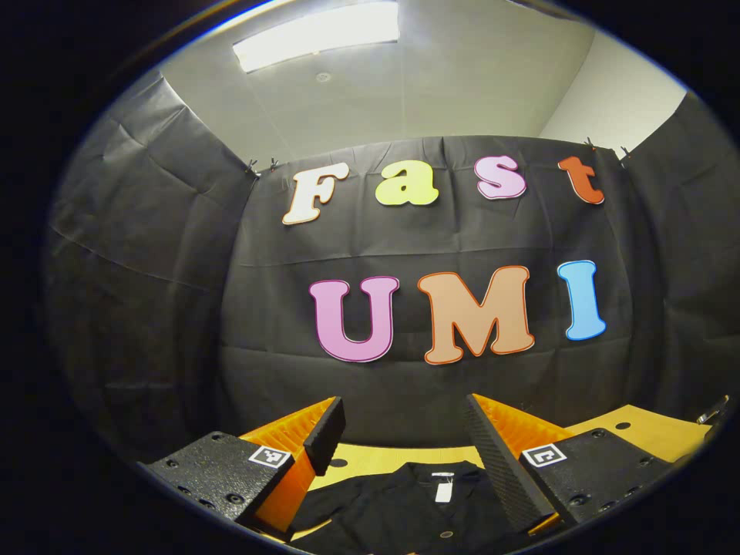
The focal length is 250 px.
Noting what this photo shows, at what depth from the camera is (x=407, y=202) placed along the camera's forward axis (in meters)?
0.79

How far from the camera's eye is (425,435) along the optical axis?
1.863 ft

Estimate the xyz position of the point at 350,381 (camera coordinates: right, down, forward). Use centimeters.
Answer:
(-6.8, 35.2, 66.8)

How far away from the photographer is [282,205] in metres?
0.98

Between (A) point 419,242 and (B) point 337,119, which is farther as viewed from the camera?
(B) point 337,119

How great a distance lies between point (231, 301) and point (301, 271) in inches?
13.63

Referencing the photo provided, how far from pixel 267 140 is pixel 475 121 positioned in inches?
80.65

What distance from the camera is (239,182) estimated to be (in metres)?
0.97

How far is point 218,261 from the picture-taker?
85.9 centimetres

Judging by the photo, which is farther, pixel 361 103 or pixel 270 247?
pixel 361 103

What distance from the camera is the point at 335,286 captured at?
0.77 m

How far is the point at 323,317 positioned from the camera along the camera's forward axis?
75.3 cm

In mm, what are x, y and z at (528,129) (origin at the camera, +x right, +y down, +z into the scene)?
(1356, -1567, 1463)

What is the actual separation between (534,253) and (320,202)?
80.0 cm

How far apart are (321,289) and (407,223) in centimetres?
37.2

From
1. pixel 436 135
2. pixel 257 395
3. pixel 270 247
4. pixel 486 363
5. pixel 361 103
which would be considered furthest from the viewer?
pixel 436 135

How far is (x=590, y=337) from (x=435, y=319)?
0.50 m

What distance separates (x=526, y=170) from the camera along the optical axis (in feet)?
2.24

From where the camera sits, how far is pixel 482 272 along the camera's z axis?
64.4 cm

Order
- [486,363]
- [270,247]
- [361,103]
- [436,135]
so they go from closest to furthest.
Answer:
1. [486,363]
2. [270,247]
3. [361,103]
4. [436,135]

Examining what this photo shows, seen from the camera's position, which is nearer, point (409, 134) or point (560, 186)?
point (560, 186)

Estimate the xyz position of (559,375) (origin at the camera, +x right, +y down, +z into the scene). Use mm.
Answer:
(545, 336, 503)

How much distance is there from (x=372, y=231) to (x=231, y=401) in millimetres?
904
